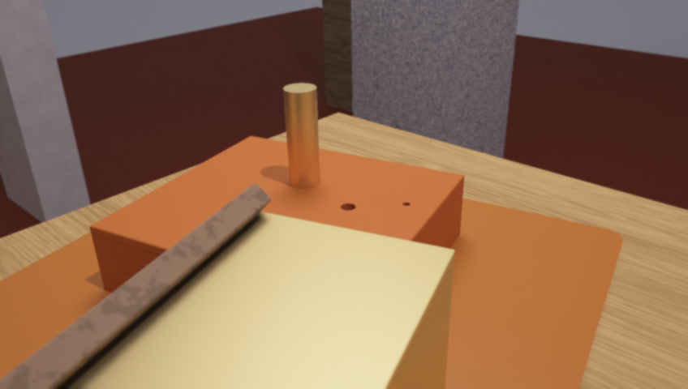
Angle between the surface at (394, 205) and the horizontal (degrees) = 0
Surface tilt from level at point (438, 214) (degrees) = 89
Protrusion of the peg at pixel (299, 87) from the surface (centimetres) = 5.4
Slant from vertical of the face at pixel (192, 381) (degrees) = 90
